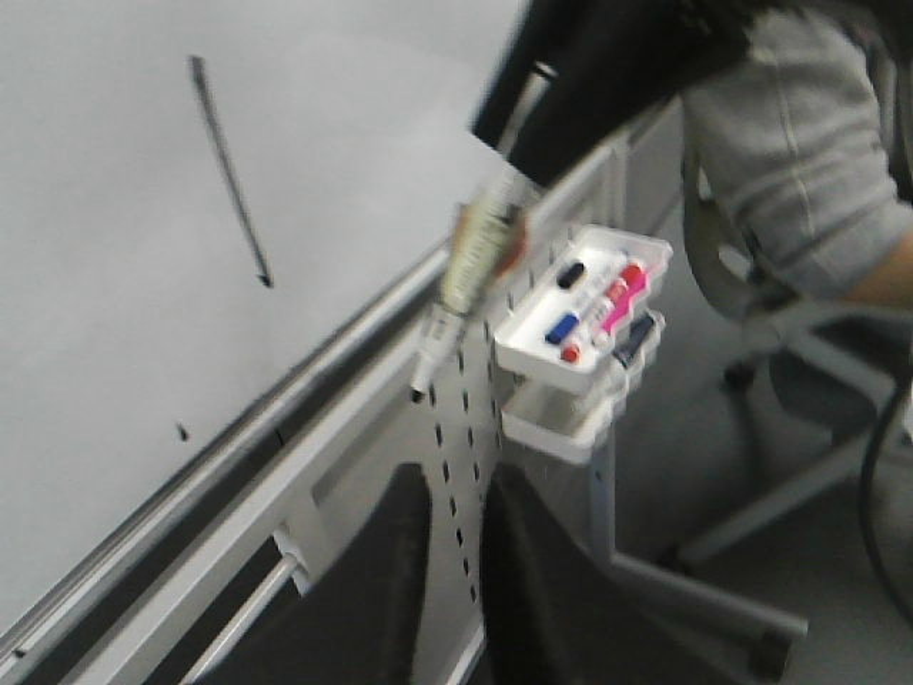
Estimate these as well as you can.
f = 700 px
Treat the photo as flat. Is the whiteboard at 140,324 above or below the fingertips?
Above.
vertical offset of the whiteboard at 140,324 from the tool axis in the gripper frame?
Down: 2.6 cm.
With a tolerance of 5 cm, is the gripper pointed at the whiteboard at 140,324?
No.
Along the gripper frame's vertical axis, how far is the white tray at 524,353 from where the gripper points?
Down: 14.9 cm.
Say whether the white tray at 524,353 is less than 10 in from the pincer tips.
No.
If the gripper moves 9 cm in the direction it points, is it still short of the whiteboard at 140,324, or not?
Yes.
